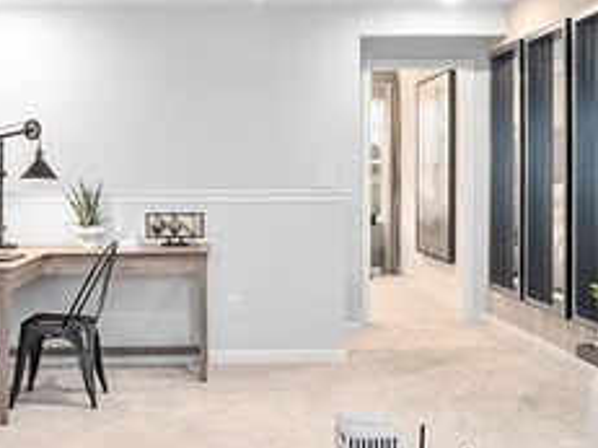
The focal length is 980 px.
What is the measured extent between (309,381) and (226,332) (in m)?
0.85

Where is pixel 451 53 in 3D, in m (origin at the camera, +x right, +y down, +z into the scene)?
(1.18, -1.34, 7.68)

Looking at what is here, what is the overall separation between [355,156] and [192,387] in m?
2.35

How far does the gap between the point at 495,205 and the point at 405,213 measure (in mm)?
4327

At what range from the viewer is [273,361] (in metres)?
6.33

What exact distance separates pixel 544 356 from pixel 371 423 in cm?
488

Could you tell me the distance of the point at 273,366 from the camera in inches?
244

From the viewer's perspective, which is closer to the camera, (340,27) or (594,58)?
(594,58)

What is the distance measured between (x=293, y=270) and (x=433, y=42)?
2.40 m

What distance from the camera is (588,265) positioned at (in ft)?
19.3

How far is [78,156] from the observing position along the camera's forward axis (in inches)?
269

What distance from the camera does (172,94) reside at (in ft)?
22.7

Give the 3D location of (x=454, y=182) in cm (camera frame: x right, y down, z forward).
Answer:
(142, -39, 918)

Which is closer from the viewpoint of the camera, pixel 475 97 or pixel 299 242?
pixel 299 242

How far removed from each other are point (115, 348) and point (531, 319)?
9.32 ft

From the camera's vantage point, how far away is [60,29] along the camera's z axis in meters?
6.81

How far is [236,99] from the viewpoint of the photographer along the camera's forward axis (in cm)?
698

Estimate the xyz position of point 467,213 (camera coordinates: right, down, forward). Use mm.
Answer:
(1320, -91, 7897)

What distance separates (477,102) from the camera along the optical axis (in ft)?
25.5

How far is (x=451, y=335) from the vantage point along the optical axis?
24.2 feet

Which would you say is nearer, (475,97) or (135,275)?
(135,275)
